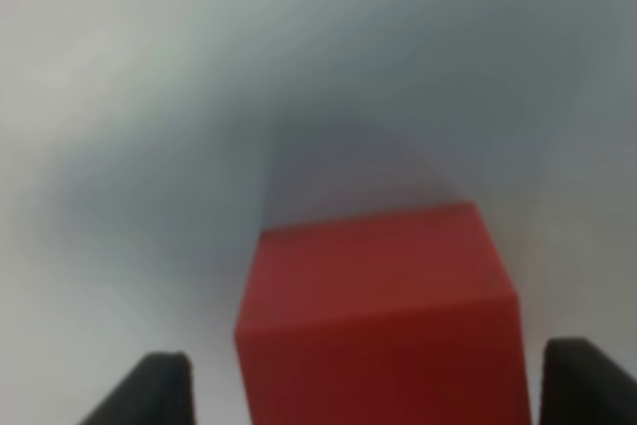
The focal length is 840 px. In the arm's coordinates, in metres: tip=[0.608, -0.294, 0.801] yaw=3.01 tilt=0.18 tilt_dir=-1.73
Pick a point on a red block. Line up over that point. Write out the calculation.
Red block: pixel (381, 356)
Spot straight below the gripper: (348, 379)
Error right in the picture: about 0.005 m
Error up in the picture: about 0.004 m
Picture right, in the arm's axes = (cos(yaw), sin(yaw)) = (cos(3.01), sin(3.01)) = (-0.991, 0.131)
Picture up, in the arm's axes = (-sin(yaw), cos(yaw)) = (-0.131, -0.991)
Move = error right * picture right + error up * picture up = 0.005 * (-0.991, 0.131) + 0.004 * (-0.131, -0.991) = (-0.005, -0.003) m
Goal = tip + move = (0.608, -0.294) + (-0.005, -0.003) = (0.603, -0.297) m
Distance to move = sqrt((-0.005)^2 + (-0.003)^2) = 0.006 m
Lined up before moving (within 0.02 m)? 0.006 < 0.02, so yes
